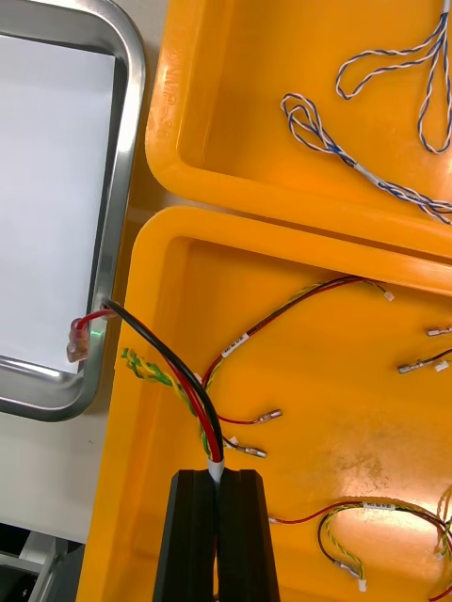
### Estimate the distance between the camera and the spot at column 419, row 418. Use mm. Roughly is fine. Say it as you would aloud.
two hundred sixty-five millimetres

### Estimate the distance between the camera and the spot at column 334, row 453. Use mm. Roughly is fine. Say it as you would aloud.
two hundred seventy-five millimetres

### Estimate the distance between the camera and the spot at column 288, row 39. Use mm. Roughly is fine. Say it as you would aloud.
two hundred sixteen millimetres

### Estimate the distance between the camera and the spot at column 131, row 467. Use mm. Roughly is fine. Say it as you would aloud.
two hundred thirty-six millimetres

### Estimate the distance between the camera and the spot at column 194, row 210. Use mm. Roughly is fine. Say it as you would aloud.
one hundred seventy-nine millimetres

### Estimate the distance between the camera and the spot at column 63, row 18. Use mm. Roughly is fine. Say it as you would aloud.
two hundred two millimetres

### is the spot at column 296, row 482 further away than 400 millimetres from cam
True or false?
false

